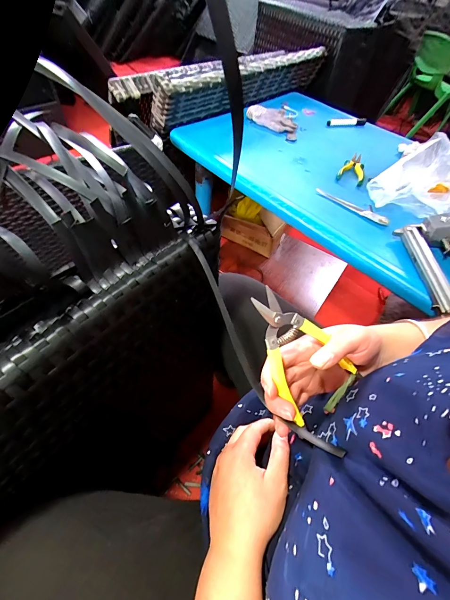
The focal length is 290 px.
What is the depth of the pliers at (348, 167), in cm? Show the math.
Edge pixels: (356, 155), (357, 186)
Actual size across the line of sight ≈ 8.3 cm
Size in the image = sqrt((357 - 356)^2 + (186 - 155)^2) = 31 px
Depth = focal length * actual size / size in the image = 290 * 8.3 / 31 = 77.6 cm
